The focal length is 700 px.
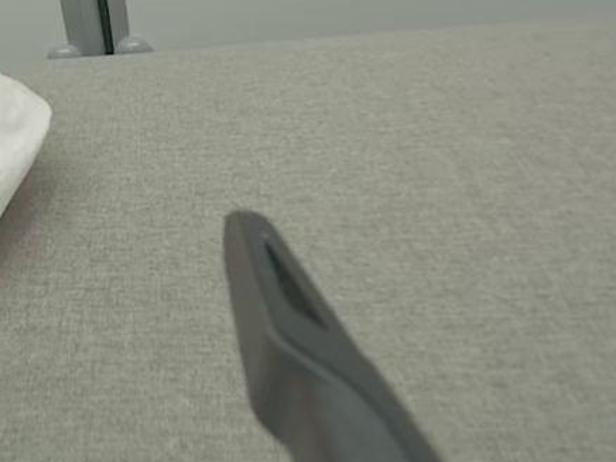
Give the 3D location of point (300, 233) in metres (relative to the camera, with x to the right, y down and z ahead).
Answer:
(-0.003, 0.001, 0.247)

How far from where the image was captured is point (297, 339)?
86 millimetres

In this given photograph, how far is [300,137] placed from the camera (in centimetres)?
29.7

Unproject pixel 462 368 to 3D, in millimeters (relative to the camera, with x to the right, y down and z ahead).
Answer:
(40, 37, 209)

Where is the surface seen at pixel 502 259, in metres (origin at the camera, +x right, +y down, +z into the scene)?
(0.058, 0.008, 0.244)

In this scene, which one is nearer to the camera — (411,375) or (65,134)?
(411,375)

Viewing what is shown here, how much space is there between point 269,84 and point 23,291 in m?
0.172

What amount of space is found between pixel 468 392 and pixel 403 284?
4.0 centimetres

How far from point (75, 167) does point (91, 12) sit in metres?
0.421

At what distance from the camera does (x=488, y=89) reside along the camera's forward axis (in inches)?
13.18

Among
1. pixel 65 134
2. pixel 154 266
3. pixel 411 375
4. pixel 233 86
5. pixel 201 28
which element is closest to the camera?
pixel 411 375

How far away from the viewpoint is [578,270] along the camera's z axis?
0.242m

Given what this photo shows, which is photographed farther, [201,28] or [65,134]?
[201,28]

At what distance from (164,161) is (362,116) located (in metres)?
0.088

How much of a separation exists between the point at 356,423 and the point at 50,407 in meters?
0.134

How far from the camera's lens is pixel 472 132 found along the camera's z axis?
0.998 feet

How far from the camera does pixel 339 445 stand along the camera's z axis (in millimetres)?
77

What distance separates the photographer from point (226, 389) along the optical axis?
0.195 m

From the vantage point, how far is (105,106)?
1.054 ft

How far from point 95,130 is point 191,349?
13.6cm

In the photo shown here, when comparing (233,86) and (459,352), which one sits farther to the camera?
(233,86)

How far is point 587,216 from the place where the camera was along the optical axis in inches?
10.38

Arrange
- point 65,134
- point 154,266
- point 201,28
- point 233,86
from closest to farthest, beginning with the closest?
point 154,266, point 65,134, point 233,86, point 201,28
